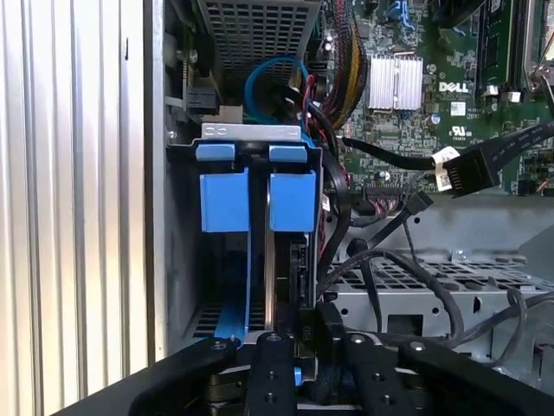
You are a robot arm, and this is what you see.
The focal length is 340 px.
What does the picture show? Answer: A robot gripper is positioned over the inside of an open Dell computer, with a green circuit board, loose cables and blue plastic parts in view.
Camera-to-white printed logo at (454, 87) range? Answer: From the lens, the white printed logo at (454, 87) is about 28.9 cm away.
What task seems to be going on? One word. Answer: Disassembly
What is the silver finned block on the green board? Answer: A heat sink
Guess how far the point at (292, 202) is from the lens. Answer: In camera coordinates, the point at (292, 202) has a depth of 15.4 cm.
